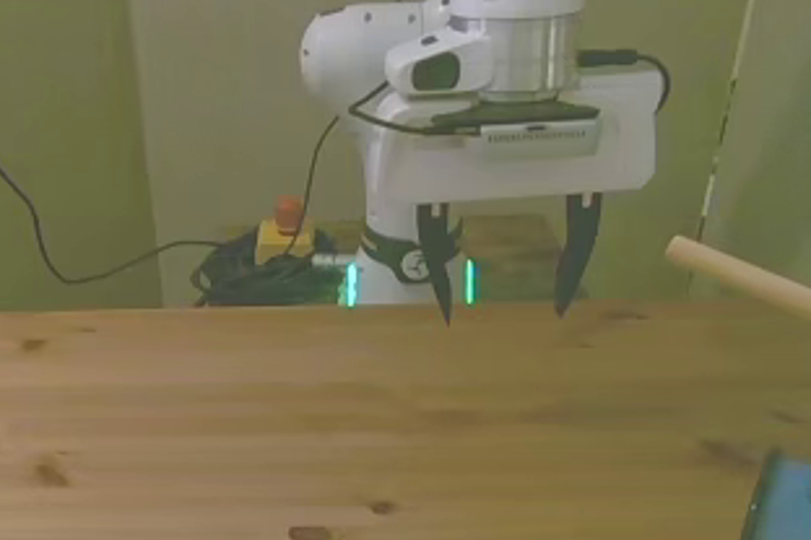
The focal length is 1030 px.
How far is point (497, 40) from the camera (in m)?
0.66
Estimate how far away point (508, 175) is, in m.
0.72
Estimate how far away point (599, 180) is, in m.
0.72
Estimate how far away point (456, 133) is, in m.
0.71
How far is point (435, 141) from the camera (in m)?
0.71
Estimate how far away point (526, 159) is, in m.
0.71
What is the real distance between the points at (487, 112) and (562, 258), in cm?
13.1
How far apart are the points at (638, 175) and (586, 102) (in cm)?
6.6
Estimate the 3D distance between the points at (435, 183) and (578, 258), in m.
0.12
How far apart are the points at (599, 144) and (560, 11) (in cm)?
10.2
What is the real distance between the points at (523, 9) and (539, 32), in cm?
1.8
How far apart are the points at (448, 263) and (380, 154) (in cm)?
10.1
